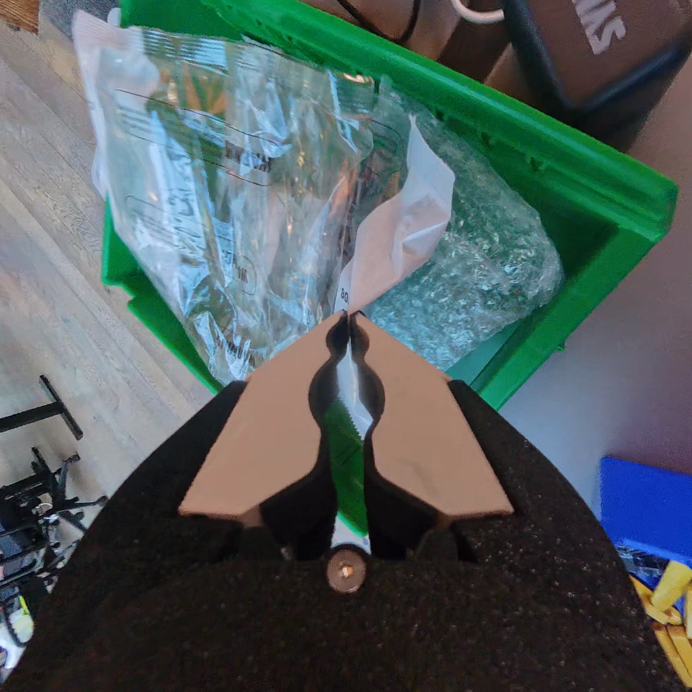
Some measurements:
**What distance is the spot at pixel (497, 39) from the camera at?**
It's about 19.3 cm away.

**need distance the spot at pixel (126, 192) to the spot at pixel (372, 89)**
14.1 cm or so.

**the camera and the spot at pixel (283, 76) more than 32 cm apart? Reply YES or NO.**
NO

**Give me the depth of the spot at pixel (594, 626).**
About 4.8 cm.

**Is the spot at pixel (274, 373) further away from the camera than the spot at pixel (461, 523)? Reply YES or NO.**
YES

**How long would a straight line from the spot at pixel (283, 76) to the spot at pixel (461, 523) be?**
Just about 18.0 cm.

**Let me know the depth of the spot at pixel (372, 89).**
It's about 14.6 cm away.

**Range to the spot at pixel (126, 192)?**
19.3 cm or so.

